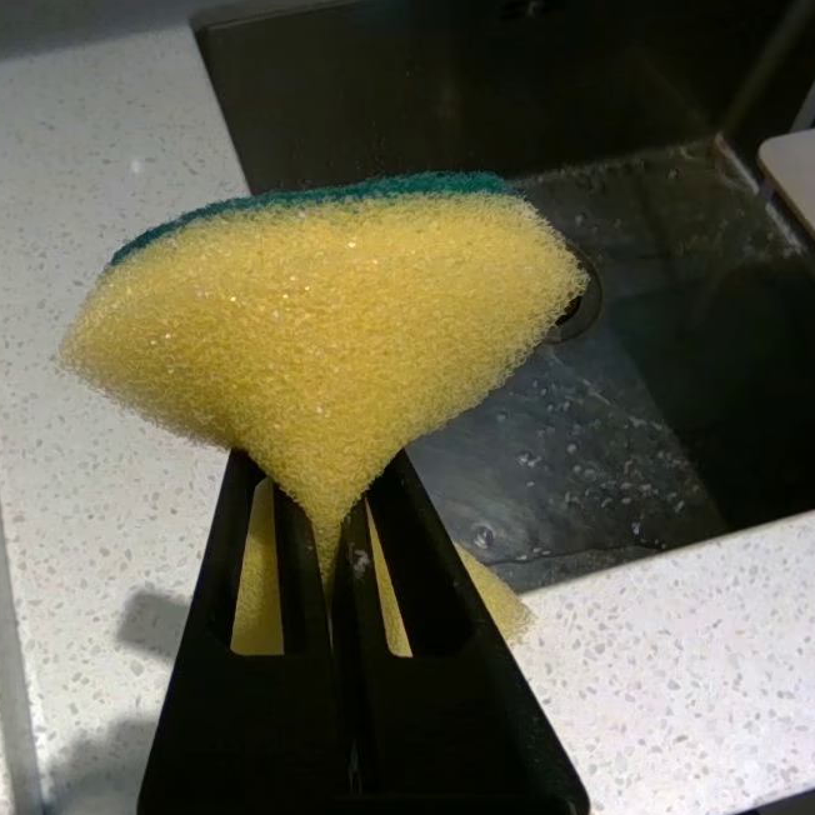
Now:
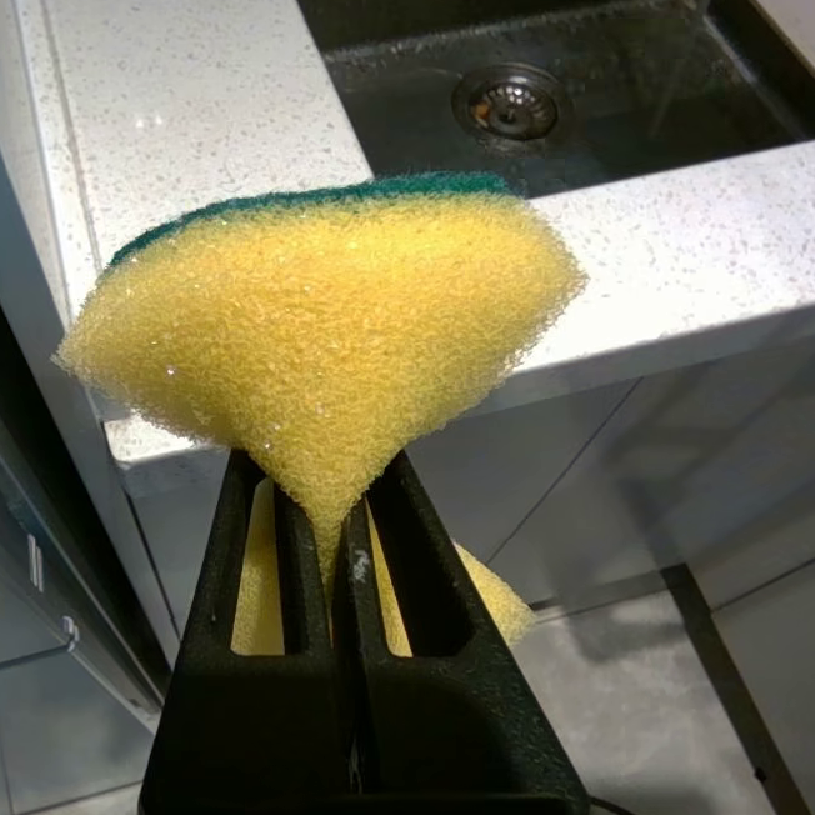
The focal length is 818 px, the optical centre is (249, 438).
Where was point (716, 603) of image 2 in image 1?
hidden
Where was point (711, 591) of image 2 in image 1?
hidden
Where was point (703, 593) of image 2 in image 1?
hidden
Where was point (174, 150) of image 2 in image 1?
[122, 504]
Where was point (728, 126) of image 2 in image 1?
[775, 308]
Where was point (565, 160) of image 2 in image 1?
[592, 353]
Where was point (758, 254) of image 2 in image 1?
out of view
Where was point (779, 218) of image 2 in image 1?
out of view
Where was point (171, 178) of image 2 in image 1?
[118, 549]
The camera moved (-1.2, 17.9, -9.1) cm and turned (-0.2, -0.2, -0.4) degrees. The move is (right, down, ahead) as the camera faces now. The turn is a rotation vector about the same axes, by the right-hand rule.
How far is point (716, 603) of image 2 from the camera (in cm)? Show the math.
Match in image 1: hidden, so can't triangulate
Depth ≈ 103.4 cm
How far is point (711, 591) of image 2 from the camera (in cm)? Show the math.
Match in image 1: hidden, so can't triangulate
Depth ≈ 103.9 cm
